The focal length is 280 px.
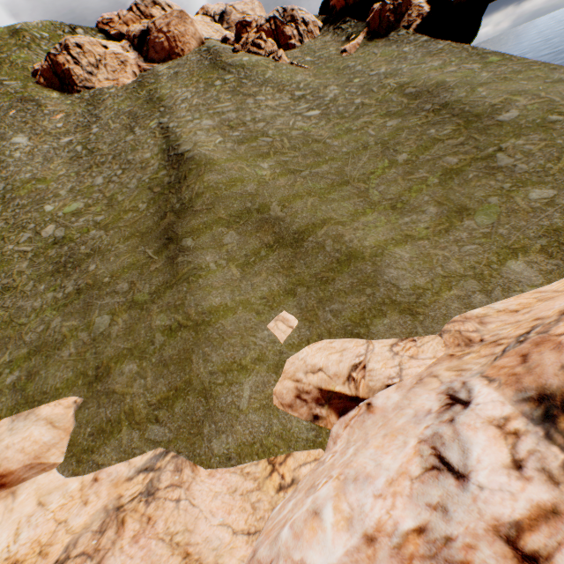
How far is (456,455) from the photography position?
5453 millimetres

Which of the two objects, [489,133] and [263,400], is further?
[489,133]

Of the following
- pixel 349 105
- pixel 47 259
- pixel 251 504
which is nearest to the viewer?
pixel 251 504

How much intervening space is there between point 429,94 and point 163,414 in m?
27.8

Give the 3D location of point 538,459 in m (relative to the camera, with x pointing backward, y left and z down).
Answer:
(-4.97, -4.53, 3.13)

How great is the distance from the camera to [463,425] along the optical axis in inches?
232

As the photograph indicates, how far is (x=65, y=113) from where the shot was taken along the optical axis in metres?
35.9

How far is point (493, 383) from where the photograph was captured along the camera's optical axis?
668 cm

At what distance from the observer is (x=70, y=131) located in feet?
109

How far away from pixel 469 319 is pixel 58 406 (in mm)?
17990

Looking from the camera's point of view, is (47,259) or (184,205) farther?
(47,259)

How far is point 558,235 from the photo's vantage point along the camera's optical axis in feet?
38.5

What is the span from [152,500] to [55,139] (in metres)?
39.6

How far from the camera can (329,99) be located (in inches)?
1064

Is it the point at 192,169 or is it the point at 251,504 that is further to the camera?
the point at 192,169

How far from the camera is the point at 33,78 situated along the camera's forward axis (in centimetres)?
4284

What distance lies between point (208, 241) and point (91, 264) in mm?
9056

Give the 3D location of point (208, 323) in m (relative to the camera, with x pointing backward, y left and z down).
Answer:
(-13.51, 3.52, 2.01)

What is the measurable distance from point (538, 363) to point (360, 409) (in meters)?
5.08

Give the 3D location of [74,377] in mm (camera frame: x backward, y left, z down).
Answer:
(-14352, 10562, 4866)

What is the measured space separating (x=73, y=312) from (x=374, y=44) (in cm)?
4045

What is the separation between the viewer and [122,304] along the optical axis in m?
16.3

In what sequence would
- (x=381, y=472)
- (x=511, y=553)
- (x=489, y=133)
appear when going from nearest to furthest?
1. (x=511, y=553)
2. (x=381, y=472)
3. (x=489, y=133)
